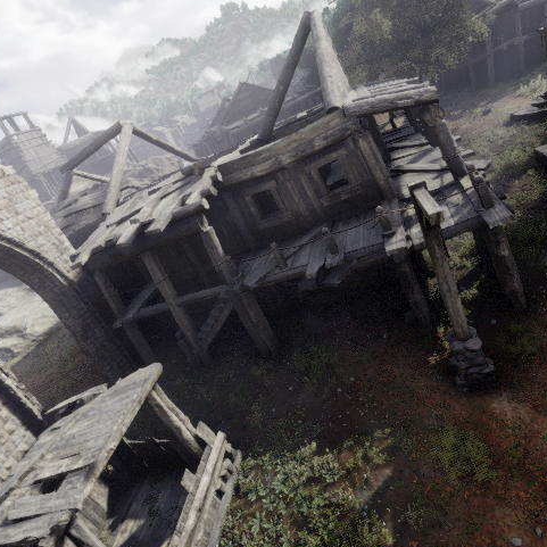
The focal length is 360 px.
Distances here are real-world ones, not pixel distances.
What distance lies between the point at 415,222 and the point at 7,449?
11.4m

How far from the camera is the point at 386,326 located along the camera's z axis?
10.9 m

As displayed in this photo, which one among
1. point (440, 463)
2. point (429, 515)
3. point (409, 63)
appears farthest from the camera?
point (409, 63)

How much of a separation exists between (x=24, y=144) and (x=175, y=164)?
14.4 m

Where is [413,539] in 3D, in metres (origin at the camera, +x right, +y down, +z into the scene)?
(2.32, 4.38, 6.24)

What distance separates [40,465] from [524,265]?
1260 centimetres

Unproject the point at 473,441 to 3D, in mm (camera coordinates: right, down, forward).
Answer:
(3765, 3141, 6990)

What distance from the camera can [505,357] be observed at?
8.42 meters

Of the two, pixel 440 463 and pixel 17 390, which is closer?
pixel 440 463

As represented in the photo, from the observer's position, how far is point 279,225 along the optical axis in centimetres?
1223

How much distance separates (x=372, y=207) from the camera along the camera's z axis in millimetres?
11091

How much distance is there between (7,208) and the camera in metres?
11.3

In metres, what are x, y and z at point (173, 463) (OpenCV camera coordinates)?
(-2.51, 4.74, 9.44)

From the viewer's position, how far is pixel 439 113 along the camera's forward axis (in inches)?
380

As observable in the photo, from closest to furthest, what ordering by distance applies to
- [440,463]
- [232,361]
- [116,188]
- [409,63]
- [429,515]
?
[429,515] → [440,463] → [232,361] → [116,188] → [409,63]

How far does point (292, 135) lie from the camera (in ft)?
35.1

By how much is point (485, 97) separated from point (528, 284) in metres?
25.0

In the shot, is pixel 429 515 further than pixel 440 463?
No

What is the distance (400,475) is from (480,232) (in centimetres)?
719

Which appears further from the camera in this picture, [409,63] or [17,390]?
[409,63]

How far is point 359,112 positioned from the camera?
9921mm

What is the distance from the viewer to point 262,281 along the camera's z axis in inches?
410

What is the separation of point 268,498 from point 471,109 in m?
29.1
